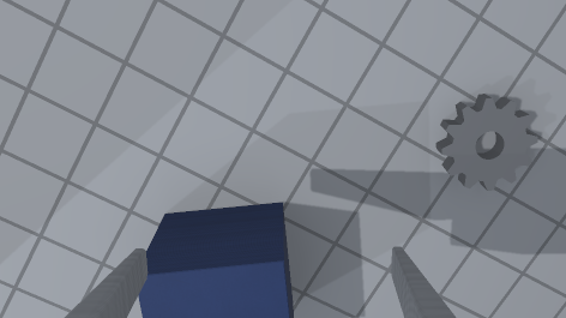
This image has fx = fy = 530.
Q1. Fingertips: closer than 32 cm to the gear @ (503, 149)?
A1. yes

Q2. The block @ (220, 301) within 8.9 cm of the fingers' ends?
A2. yes

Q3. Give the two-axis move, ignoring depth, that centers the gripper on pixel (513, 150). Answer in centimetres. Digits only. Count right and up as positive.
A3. [11.3, 0.9]

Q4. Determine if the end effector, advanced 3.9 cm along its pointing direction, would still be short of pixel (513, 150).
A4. yes

